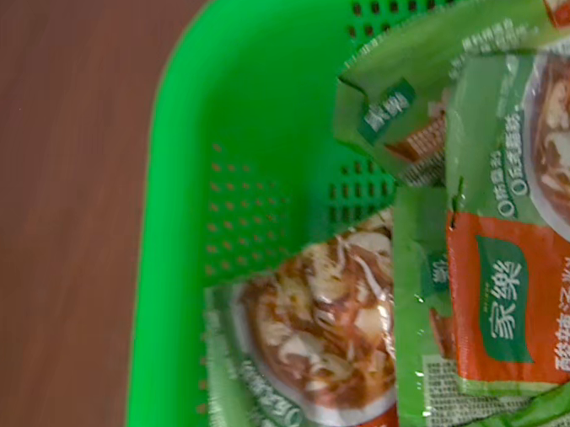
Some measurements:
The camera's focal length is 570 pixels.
<question>Is the distance from the camera to point (330, 210) greater than the distance to point (561, 151)?</question>
<answer>Yep</answer>
<question>Give me the range from the camera to point (509, 112). (Unit: inches) Number only.</question>
<answer>8.0</answer>
<question>How far would I have to move to get from point (339, 288) to point (330, 210) in a straight line? (Unit: inches) Number only.</question>
<answer>2.0</answer>
<question>Would you say point (339, 288) or point (494, 346) is farther from the camera?</question>
<answer>point (339, 288)</answer>
